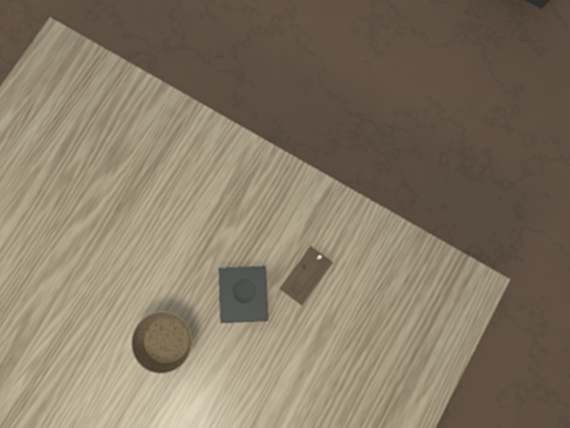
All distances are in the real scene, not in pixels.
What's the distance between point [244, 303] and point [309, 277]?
145 millimeters
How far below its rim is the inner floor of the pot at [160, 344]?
58 millimeters
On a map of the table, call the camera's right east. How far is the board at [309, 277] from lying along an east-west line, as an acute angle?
54 deg
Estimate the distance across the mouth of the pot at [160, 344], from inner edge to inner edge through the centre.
115 millimeters
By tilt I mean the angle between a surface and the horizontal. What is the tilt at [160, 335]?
0 deg
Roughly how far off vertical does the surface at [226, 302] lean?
90 deg
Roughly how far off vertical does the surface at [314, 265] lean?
90 deg
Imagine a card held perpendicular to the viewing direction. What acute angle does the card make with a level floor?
10 deg
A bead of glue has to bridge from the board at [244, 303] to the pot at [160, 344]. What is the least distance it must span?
63 millimeters
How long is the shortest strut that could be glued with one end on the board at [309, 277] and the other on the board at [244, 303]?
25 millimeters
